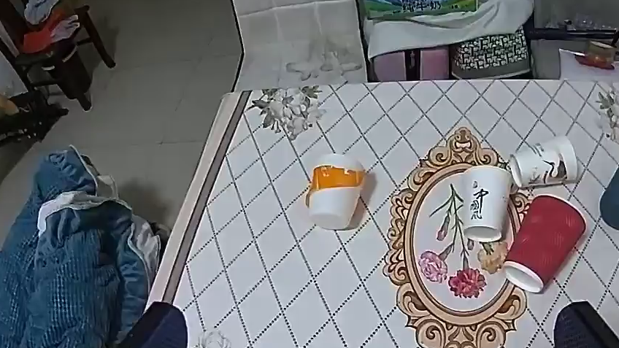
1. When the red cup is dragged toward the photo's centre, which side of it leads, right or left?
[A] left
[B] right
A
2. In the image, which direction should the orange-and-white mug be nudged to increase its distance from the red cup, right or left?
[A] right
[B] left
B
